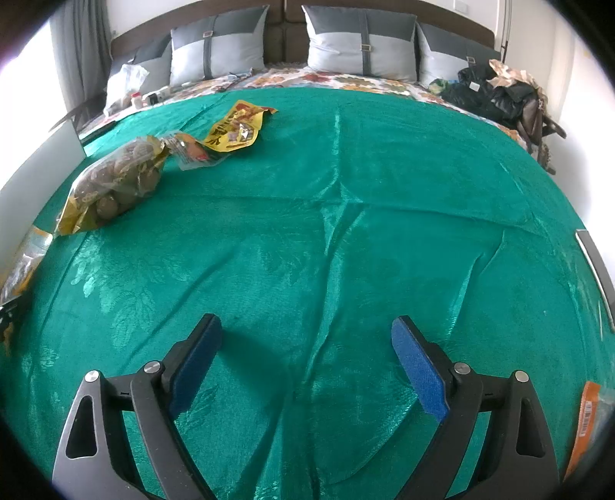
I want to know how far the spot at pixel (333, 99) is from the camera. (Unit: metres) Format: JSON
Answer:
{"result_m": 0.350}
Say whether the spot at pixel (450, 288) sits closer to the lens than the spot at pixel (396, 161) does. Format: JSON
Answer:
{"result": true}
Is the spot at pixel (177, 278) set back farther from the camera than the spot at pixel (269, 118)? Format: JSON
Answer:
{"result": false}
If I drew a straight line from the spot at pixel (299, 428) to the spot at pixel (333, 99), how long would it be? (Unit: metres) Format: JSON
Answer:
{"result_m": 0.441}
